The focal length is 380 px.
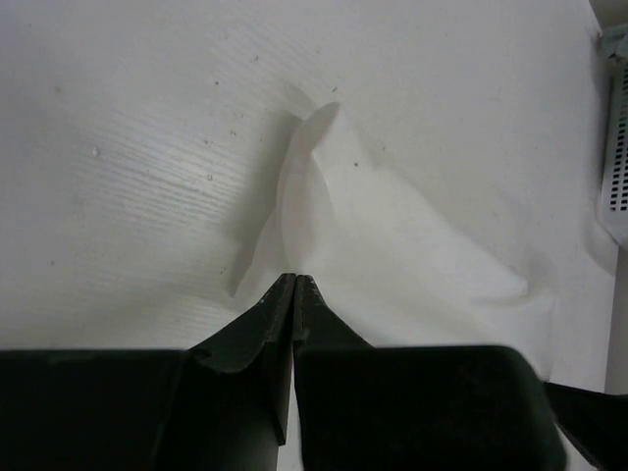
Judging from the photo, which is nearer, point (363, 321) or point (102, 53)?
point (102, 53)

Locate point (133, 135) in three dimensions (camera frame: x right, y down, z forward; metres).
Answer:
(-0.073, -0.045, 0.161)

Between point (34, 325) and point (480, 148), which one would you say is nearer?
point (34, 325)

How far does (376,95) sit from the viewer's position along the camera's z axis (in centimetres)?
25.7

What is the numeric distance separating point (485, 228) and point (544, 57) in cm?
24.0

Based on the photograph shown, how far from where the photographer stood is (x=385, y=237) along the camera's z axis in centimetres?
26.3

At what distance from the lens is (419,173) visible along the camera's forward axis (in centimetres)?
29.0

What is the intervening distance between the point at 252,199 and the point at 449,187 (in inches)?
7.48

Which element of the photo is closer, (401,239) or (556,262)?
(401,239)

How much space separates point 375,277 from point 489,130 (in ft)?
0.671

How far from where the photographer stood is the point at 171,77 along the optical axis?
170 millimetres

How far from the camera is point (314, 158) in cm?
21.5

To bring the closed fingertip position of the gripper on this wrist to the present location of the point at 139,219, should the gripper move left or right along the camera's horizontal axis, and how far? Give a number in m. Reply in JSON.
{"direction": "left", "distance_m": 0.067}

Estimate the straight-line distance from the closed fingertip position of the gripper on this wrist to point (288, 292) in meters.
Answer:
0.028

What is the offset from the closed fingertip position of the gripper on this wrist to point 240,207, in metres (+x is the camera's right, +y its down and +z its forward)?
(-0.029, -0.034, 0.045)

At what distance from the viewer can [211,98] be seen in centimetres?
18.3

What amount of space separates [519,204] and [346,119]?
0.269m

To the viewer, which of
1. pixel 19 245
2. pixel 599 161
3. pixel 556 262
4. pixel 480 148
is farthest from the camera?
pixel 599 161

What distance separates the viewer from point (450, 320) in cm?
31.9

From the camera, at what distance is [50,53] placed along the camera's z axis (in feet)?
0.465

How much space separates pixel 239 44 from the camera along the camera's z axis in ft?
0.628

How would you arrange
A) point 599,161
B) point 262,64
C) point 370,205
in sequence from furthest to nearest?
point 599,161, point 370,205, point 262,64

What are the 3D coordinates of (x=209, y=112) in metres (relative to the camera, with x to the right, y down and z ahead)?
(-0.047, -0.062, 0.182)

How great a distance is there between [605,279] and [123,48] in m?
0.761

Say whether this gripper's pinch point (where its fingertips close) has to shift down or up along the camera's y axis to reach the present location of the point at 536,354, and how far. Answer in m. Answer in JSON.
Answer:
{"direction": "down", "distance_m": 0.114}

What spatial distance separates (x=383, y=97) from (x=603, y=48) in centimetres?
51.1

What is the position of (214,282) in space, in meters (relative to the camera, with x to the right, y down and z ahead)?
(-0.045, 0.020, 0.187)
